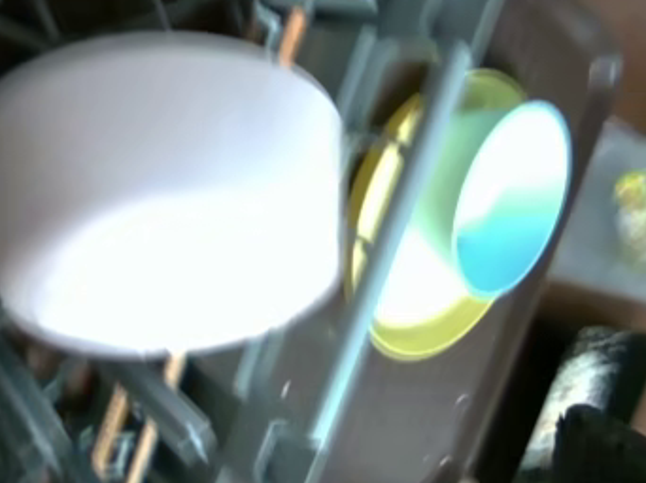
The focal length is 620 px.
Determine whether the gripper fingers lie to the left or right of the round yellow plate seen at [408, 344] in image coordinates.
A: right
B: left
B
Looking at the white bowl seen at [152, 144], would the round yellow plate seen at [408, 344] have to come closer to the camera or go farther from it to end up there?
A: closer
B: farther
A
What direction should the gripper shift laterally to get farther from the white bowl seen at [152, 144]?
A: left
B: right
B
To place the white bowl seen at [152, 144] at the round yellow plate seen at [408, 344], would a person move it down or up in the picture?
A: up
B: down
B
